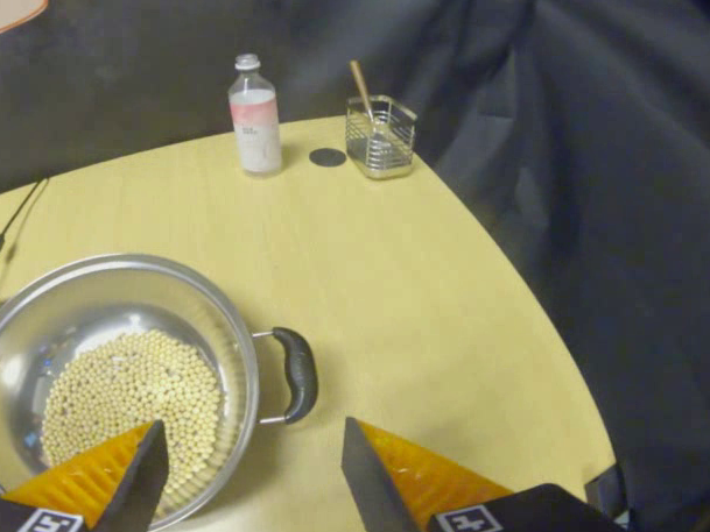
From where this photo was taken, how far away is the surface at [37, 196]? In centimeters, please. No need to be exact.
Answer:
46
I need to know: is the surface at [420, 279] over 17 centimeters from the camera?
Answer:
Yep.
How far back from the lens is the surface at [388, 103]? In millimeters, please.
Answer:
530
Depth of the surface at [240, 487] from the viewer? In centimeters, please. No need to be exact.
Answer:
23
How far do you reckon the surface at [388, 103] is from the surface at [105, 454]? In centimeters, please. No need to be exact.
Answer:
58
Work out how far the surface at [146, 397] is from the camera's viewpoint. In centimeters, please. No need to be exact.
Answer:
27
